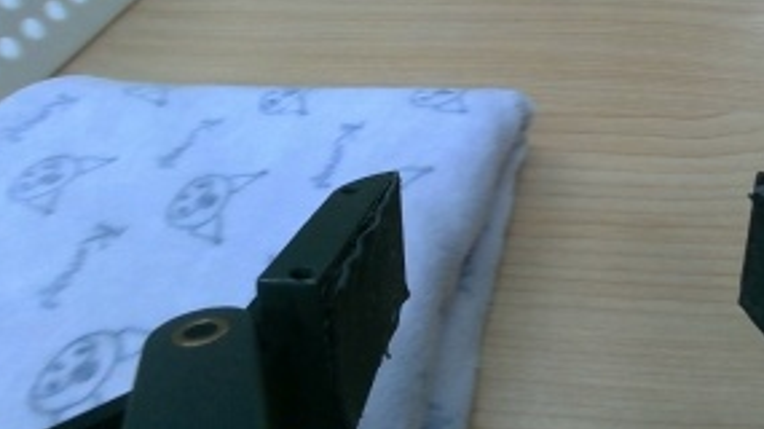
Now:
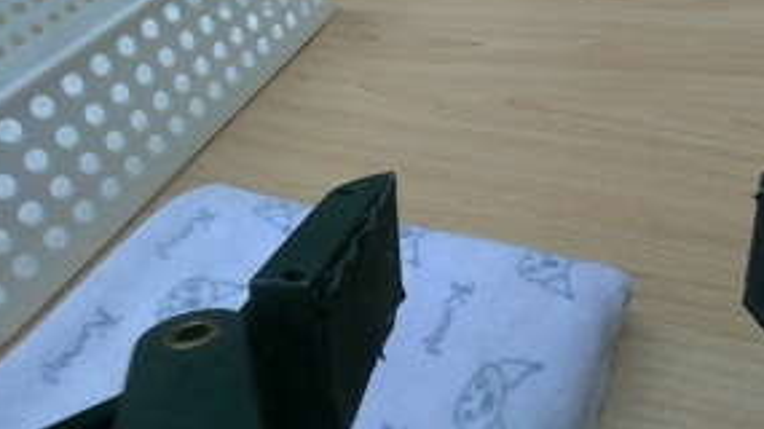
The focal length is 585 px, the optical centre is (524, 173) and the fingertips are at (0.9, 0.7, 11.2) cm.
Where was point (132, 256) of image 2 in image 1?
out of view
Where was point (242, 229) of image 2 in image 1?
[110, 107]
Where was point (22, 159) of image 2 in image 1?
out of view
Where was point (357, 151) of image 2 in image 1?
[247, 43]
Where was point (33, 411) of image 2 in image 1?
out of view
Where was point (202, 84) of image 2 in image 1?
out of view
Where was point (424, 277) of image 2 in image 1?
[314, 122]
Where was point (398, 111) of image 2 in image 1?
[289, 4]
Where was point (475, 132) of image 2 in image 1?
[371, 13]
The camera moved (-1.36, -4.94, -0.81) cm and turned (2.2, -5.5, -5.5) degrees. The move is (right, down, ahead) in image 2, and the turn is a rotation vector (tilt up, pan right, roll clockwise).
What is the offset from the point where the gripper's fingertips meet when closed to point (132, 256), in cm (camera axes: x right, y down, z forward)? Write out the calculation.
In image 1: out of view, so can't triangulate
Depth: about 21.5 cm
Right of the camera = (x - centre x) * depth / focal length = (132 - 524) * 21.5 / 585 = -14.4 cm
Down from the camera = (y - centre y) * depth / focal length = (256 - 173) * 21.5 / 585 = 3.1 cm
Offset = (right, down, depth) - fingertips = (-14.4, 3.1, 21.5) - (0.9, 0.7, 11.2) = (-15.3, 2.4, 10.3) cm
If I closed now, would that point be between the fingertips? no
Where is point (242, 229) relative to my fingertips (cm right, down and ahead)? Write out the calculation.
In image 1: (110, 107)
Lens distortion: small
Corrected for the turn = (110, 107) rotated by (-2.2, 5.5, 5.5) degrees = (197, 99)
Parallax in y = 99 - 229 = -130 px
Pixels from centre = 99 - 173 = -74 px
Depth = (focal length * move down - pixels from centre * move ahead) / parallax = (585 * (-4.94) - (-74) * (-0.81)) / (-130) = (-2889.9 - 59.94) / (-130) = -2949.84 / (-130) = 22.7 cm
Right of the camera = (x - centre x) * depth / focal length = (242 - 524) * 22.7 / 585 = -10.9 cm
Down from the camera = (y - centre y) * depth / focal length = (229 - 173) * 22.7 / 585 = 2.2 cm
Offset = (right, down, depth) - fingertips = (-10.9, 2.2, 22.7) - (0.9, 0.7, 11.2) = (-11.8, 1.5, 11.5) cm
If I closed now, would that point be between the fingertips? no
